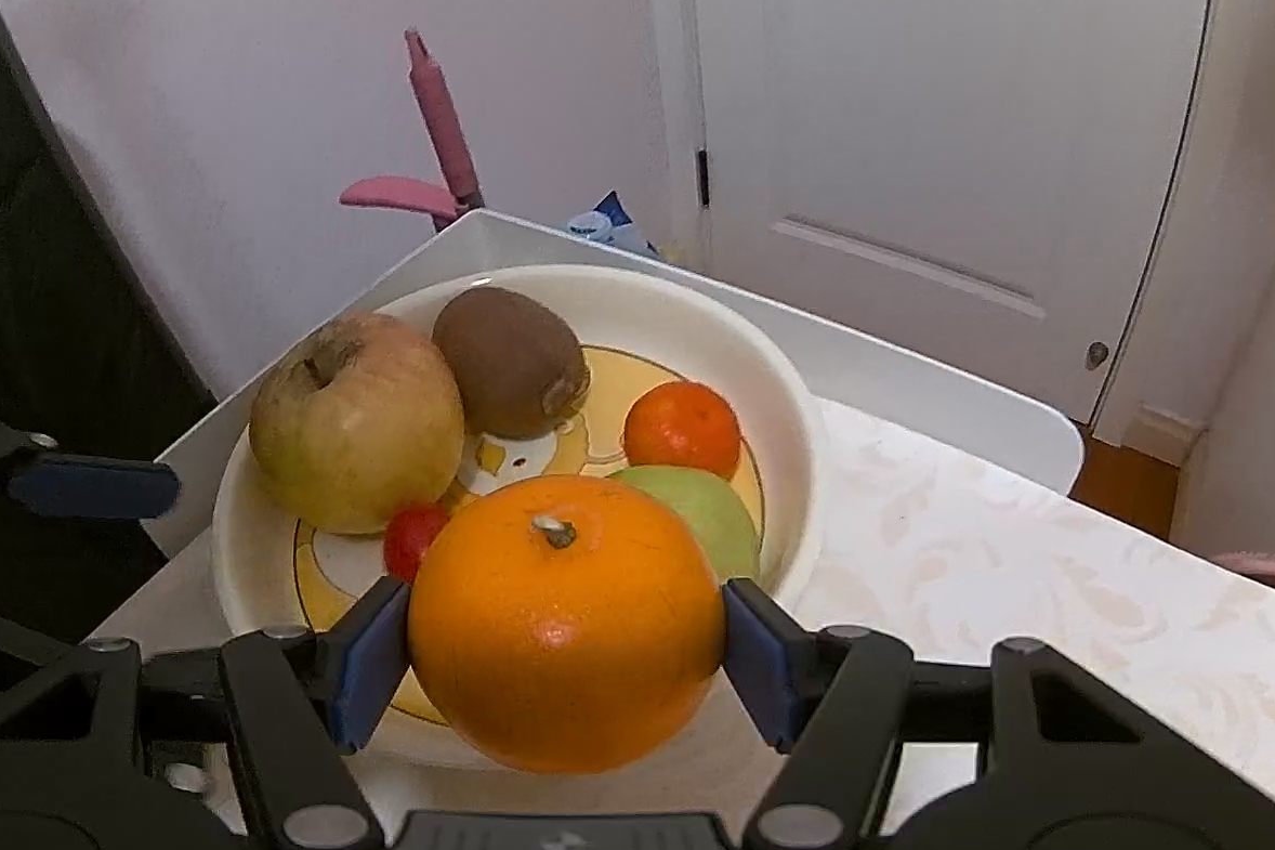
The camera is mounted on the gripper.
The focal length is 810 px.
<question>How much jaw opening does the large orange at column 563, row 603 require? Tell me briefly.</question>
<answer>Close to 0.050 m.</answer>
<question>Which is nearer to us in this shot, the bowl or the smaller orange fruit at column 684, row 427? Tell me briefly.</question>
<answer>The smaller orange fruit.</answer>
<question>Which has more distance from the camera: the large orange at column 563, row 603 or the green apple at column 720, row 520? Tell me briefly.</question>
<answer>The green apple, I'd say.</answer>
